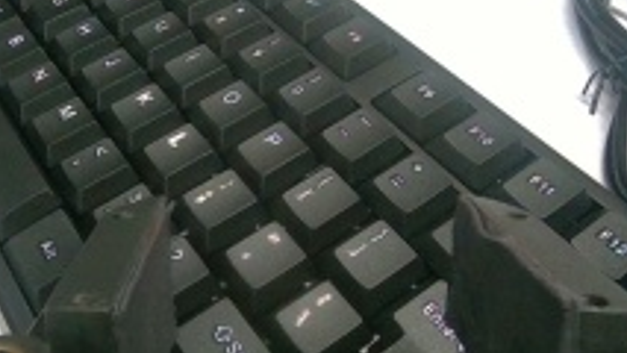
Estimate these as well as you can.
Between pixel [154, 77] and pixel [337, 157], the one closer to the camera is pixel [337, 157].
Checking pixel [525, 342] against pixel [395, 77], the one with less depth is pixel [525, 342].
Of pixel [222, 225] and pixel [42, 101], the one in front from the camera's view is pixel [222, 225].
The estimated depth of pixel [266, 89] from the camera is 0.173 m.
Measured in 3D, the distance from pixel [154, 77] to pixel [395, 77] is 0.067 m.
